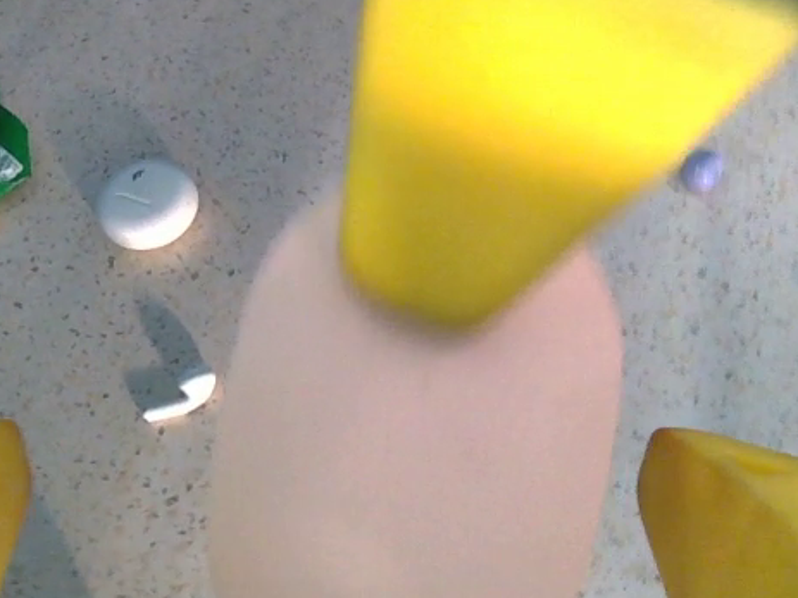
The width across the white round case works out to 0.048 metres.
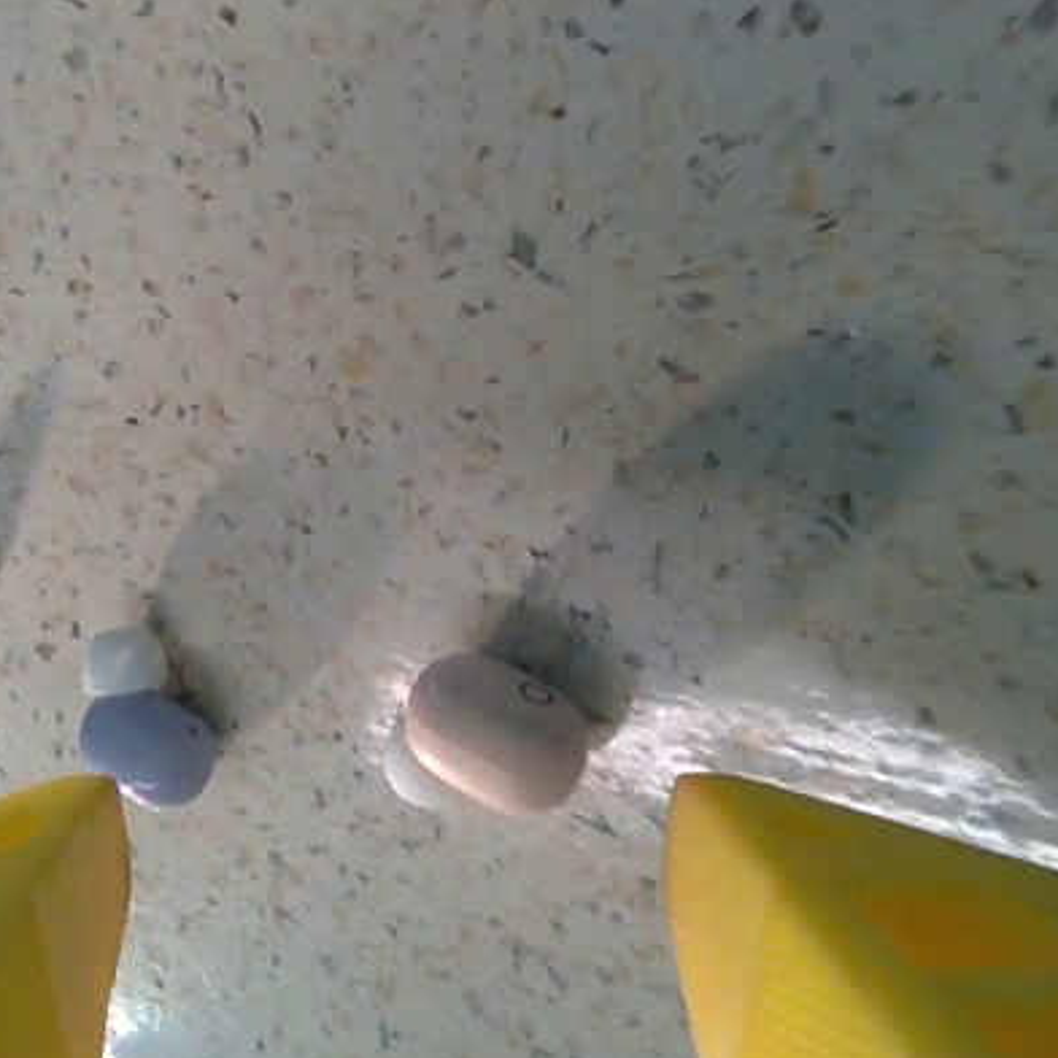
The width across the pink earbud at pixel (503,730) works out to 0.016 metres.
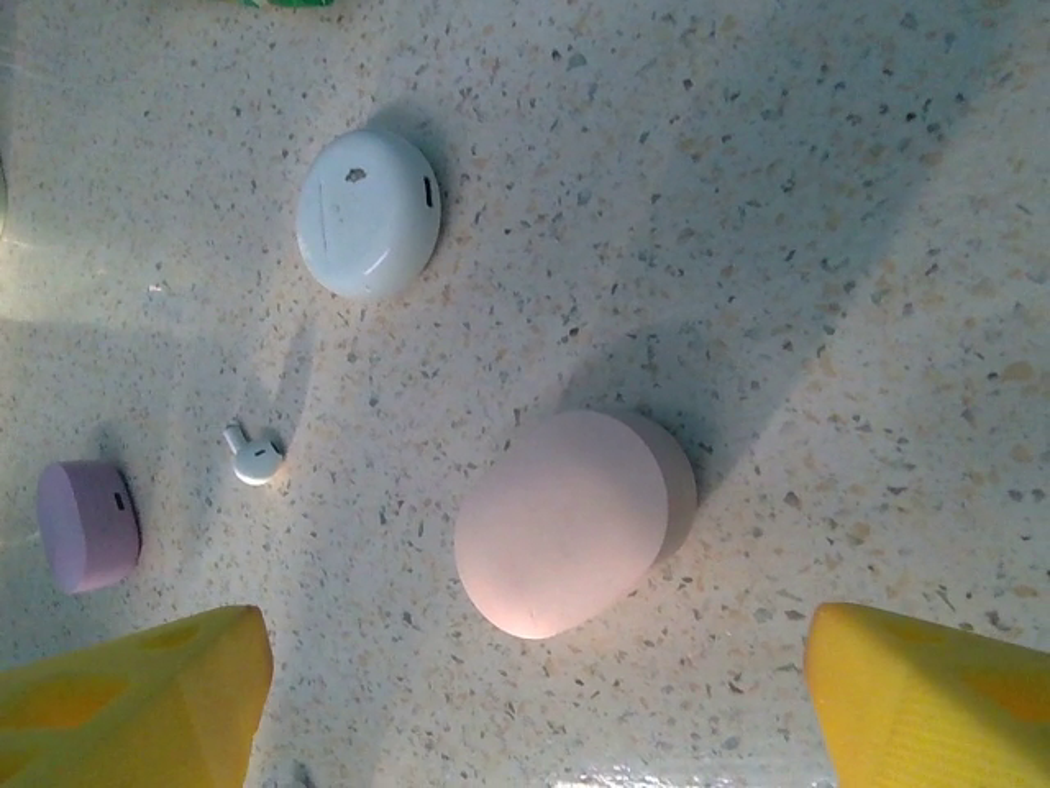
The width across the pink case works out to 0.040 metres.
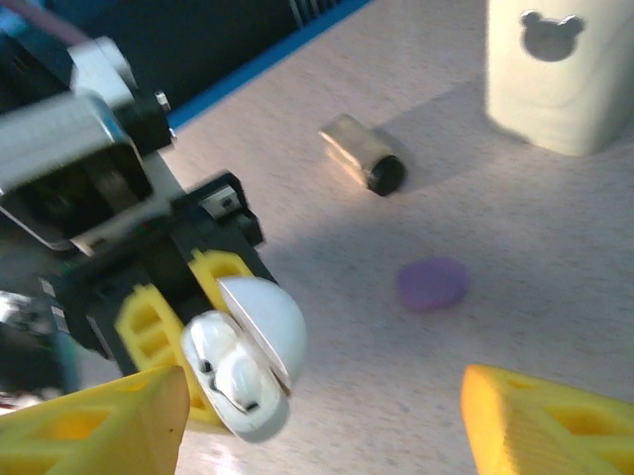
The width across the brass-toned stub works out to 0.043 metres.
